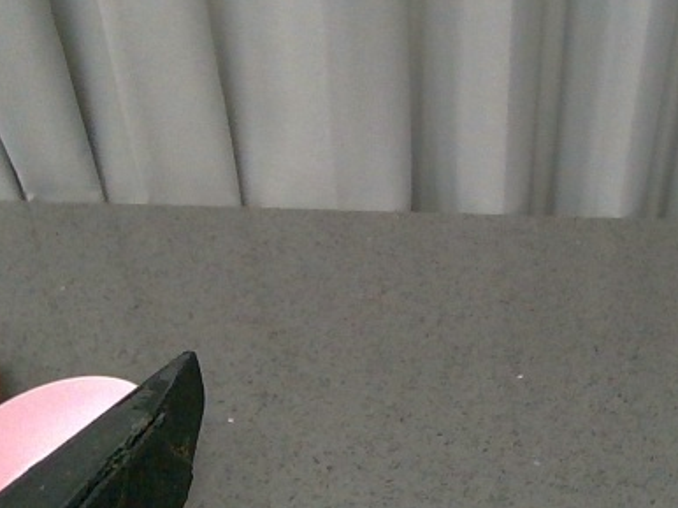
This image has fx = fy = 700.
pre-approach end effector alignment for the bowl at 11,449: left: 259 mm / down: 266 mm
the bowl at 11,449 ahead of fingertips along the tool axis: 216 mm
